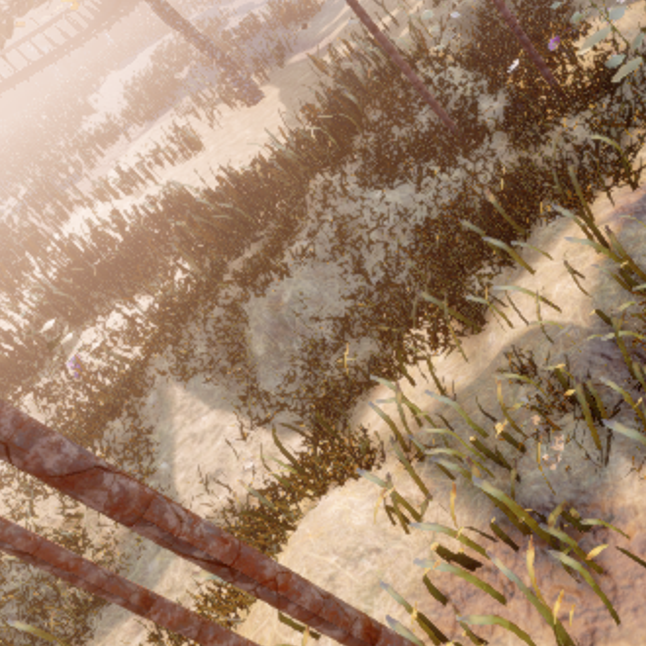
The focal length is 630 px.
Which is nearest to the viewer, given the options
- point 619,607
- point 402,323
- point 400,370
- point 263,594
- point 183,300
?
point 263,594

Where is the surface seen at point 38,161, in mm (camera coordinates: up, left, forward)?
(9417, 16045, 36519)

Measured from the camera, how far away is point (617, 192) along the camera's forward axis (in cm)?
837

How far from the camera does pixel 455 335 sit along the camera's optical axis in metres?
8.74

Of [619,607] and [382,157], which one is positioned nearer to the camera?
[619,607]

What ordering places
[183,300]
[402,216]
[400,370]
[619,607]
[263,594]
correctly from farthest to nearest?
[183,300]
[402,216]
[400,370]
[619,607]
[263,594]

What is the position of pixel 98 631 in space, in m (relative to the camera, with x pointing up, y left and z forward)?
(-4.60, 3.33, 10.41)

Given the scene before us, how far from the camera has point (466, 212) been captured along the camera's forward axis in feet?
36.1

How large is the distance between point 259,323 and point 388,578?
6054 mm

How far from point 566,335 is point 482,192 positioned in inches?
162

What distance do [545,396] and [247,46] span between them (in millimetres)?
28983

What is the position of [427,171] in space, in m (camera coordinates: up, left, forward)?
(3.03, -2.10, 11.97)

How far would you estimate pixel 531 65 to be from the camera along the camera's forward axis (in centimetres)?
1207

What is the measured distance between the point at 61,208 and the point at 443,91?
65.1 feet

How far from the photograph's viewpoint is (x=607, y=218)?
813 centimetres

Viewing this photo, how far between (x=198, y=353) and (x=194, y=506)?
315cm

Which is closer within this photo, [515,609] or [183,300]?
[515,609]

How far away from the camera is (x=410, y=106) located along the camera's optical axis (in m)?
13.0

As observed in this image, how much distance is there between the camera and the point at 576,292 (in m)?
7.84

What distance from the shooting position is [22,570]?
38.1 feet

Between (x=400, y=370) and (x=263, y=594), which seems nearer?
(x=263, y=594)

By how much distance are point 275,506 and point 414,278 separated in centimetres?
461

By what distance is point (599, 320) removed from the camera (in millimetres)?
7351
